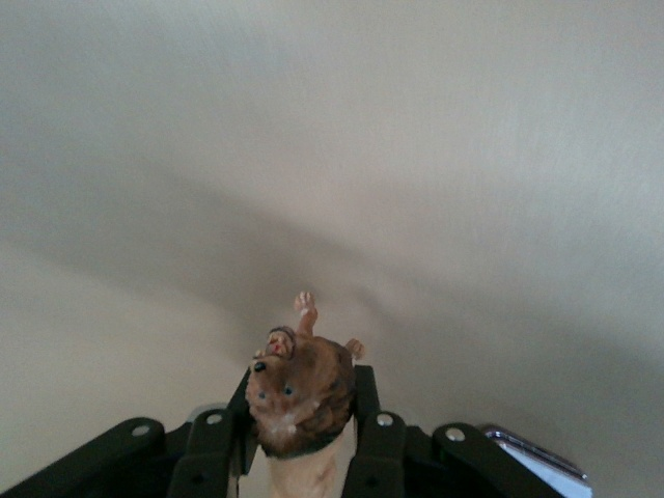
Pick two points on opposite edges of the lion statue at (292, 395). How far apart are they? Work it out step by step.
Real size ~ 3.3 cm
Opposite edges: (247, 386), (351, 407)
Size in the image = sqrt((351 - 247)**2 + (407 - 386)**2) = 106 px
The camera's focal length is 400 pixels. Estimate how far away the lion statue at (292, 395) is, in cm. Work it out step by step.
Distance from the camera = focal length * real size / size in the image = 400 * 3.3 / 106 = 12.5 cm
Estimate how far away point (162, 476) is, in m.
0.11
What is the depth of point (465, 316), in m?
0.21
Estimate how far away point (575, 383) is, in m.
0.22
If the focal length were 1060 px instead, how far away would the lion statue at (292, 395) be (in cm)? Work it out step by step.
Distance from the camera = focal length * real size / size in the image = 1060 * 3.3 / 106 = 33.0 cm
